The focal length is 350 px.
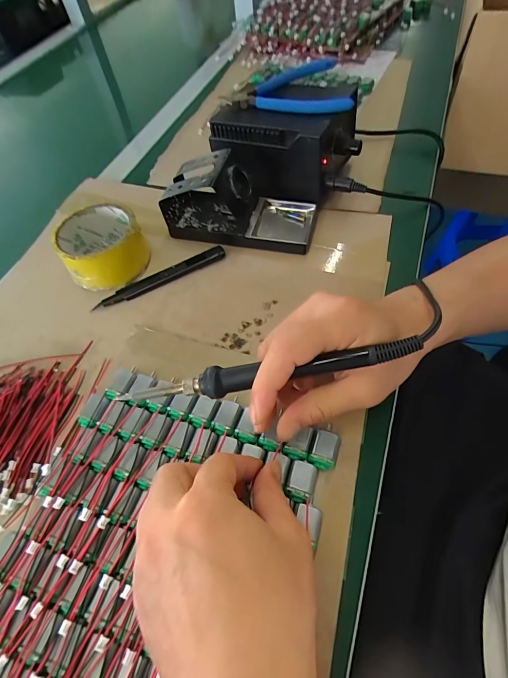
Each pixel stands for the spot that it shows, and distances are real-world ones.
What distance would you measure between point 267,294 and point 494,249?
208 mm

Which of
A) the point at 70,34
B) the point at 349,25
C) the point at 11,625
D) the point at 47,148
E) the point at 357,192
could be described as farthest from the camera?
the point at 47,148

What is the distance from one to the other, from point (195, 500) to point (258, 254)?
283 mm

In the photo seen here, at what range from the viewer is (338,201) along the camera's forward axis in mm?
411

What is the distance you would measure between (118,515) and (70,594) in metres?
0.050

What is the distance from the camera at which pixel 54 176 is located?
1.129 meters

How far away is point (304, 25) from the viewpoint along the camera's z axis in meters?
0.648

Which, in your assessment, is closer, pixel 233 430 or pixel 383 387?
pixel 383 387

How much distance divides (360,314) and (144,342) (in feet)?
0.677

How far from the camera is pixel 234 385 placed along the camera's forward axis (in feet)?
0.779

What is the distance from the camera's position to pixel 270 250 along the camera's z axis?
1.284 ft

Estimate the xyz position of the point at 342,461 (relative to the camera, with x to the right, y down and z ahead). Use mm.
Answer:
(67, 92, 267)

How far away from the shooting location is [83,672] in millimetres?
203

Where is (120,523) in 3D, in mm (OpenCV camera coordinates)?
(-92, 127, 244)

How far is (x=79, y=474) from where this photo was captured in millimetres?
264

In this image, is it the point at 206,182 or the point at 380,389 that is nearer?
the point at 380,389

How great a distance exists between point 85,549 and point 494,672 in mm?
324

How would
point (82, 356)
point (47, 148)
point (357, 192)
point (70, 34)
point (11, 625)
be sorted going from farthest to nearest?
point (47, 148) → point (70, 34) → point (357, 192) → point (82, 356) → point (11, 625)

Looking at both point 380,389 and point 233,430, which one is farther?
point 233,430

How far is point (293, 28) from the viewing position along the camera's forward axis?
63.2 centimetres

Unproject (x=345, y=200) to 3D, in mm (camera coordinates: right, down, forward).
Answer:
(105, -159, 407)

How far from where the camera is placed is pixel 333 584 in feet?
0.748

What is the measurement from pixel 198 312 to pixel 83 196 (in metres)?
0.258
